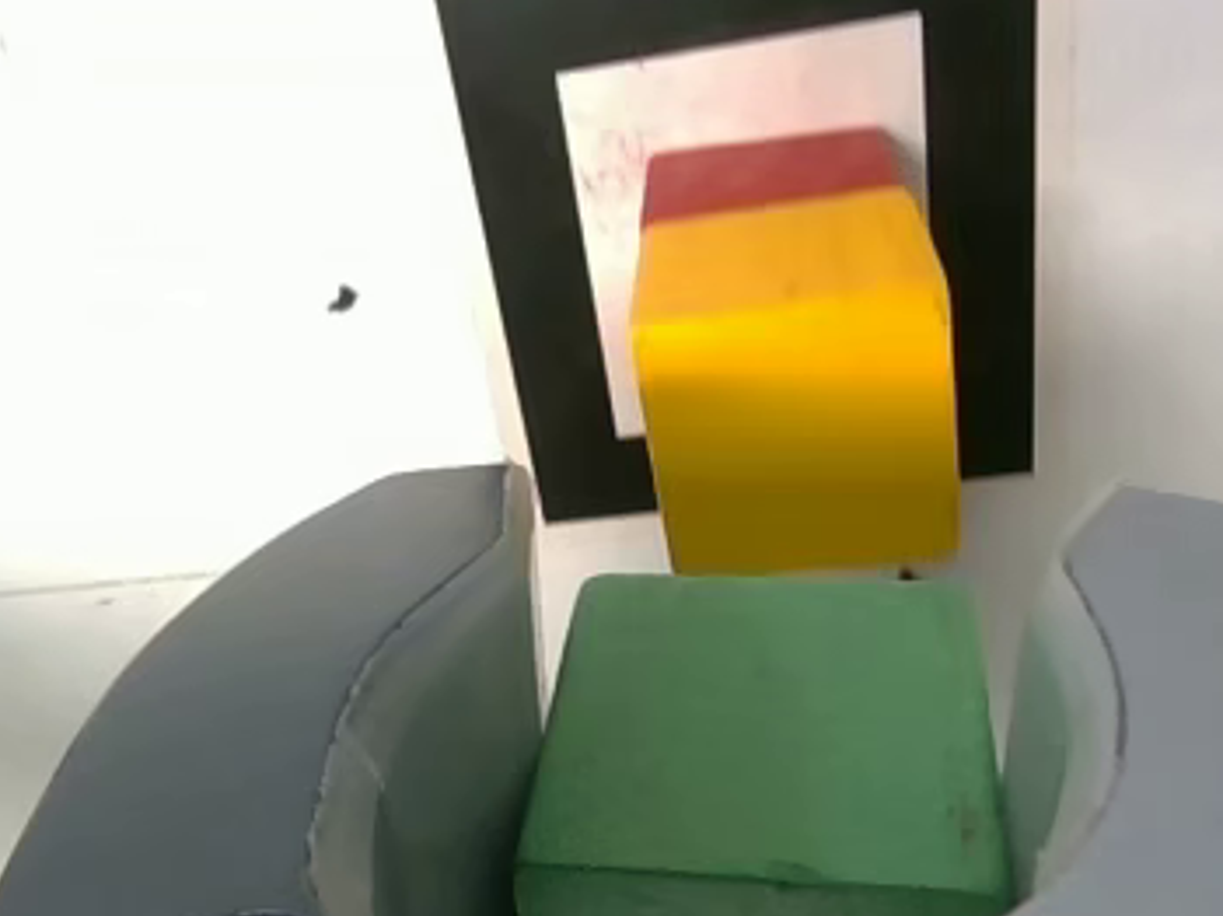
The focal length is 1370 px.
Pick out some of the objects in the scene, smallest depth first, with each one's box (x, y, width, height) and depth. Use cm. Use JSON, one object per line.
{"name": "yellow block", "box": [632, 189, 325, 384], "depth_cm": 17.6}
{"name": "red block", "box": [643, 129, 262, 98], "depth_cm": 22.3}

